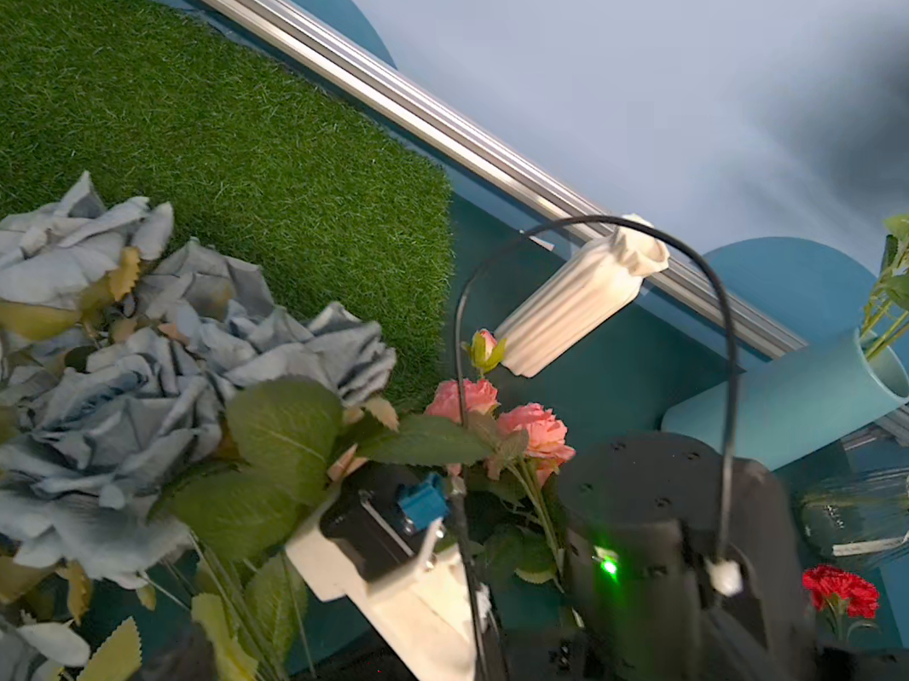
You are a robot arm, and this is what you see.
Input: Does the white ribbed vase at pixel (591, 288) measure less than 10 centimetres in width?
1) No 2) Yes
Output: 2
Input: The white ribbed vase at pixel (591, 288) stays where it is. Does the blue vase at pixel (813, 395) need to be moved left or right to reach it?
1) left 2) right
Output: 1
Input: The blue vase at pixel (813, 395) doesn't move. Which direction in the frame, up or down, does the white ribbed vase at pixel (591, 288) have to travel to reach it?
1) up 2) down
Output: 2
